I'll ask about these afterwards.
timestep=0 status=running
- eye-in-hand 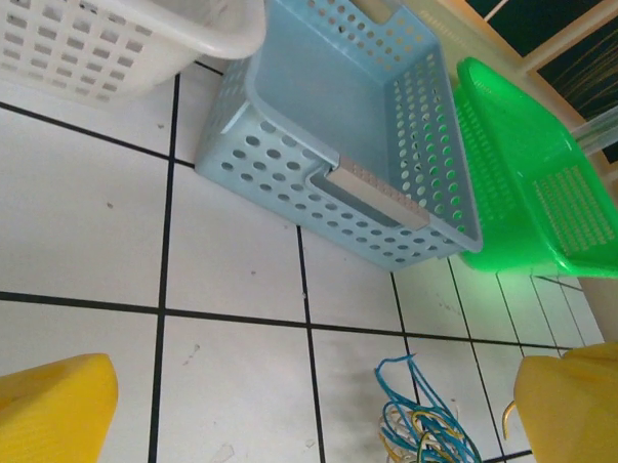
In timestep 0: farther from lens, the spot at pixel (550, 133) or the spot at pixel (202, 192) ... the spot at pixel (550, 133)
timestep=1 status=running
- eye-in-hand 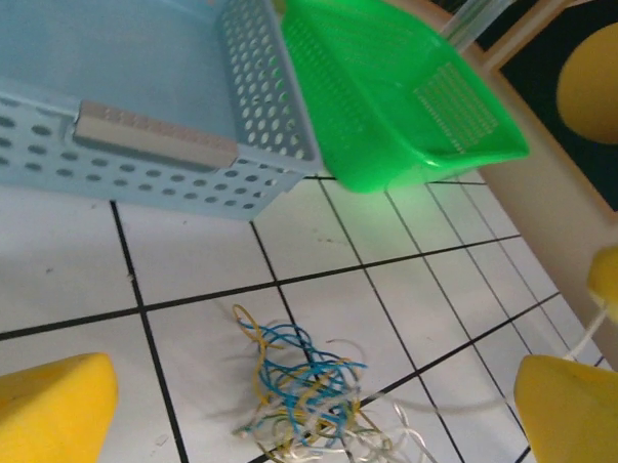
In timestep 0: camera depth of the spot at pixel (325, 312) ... 28.7 centimetres
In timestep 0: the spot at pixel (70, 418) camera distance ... 7.8 centimetres
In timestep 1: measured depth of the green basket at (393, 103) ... 61.7 centimetres
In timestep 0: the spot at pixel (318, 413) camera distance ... 24.8 centimetres
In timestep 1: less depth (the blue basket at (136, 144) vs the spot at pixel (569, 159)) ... the blue basket at (136, 144)
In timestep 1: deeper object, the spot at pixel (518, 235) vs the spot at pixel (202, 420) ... the spot at pixel (518, 235)
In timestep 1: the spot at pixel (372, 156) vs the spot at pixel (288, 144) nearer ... the spot at pixel (288, 144)
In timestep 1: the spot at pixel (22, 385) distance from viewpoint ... 7.4 centimetres
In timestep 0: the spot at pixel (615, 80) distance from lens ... 65.6 centimetres
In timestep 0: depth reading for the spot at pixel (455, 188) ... 34.1 centimetres
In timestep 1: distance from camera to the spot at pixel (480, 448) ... 32.8 centimetres
